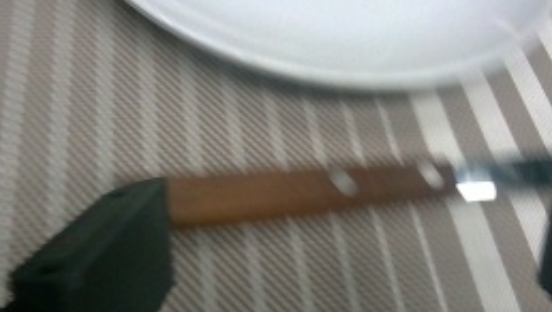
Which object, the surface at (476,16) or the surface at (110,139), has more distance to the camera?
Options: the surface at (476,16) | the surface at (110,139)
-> the surface at (476,16)
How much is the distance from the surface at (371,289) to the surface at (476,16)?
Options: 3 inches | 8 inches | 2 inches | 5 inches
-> 5 inches
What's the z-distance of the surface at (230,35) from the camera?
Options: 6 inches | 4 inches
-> 6 inches
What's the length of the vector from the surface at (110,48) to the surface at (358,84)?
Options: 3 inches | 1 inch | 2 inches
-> 3 inches
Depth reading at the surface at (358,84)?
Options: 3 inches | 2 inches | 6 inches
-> 6 inches
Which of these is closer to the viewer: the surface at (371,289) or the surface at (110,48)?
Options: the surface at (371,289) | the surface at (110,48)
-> the surface at (371,289)
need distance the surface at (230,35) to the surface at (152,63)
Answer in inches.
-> 1 inch.
